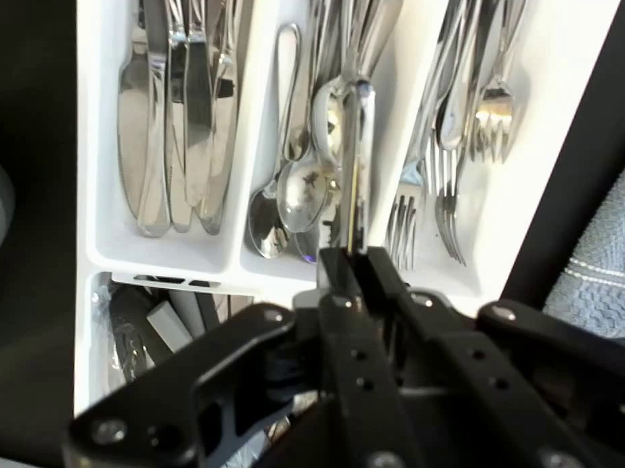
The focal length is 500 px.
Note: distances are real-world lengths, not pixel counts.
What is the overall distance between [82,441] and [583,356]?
0.10 meters

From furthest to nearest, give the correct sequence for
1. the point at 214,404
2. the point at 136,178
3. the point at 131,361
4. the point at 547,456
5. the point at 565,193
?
the point at 565,193, the point at 131,361, the point at 136,178, the point at 214,404, the point at 547,456

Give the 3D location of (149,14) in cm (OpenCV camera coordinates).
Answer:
(-9.3, -12.6, 27.8)

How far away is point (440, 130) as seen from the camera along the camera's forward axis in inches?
13.37

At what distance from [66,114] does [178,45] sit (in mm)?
87

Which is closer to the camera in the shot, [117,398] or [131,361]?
[117,398]

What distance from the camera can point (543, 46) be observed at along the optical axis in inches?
12.77

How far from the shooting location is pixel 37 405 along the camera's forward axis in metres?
0.39

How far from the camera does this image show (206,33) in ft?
0.93

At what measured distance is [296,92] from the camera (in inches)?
12.25

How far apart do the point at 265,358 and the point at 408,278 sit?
0.25 metres

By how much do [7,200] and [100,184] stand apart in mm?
60

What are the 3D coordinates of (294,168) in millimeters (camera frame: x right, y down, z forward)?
(-12, -43, 322)

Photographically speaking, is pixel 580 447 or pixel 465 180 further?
pixel 465 180

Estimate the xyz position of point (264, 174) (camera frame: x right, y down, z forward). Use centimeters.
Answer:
(-3.2, -4.0, 32.8)

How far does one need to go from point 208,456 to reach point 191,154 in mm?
240

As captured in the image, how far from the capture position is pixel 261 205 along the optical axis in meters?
0.33

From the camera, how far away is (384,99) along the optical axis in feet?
1.02

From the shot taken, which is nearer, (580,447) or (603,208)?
(580,447)

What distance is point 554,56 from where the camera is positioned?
0.32m

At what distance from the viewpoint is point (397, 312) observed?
0.13 metres

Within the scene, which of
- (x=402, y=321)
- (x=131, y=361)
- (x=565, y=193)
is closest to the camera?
(x=402, y=321)

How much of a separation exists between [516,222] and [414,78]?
0.12 metres
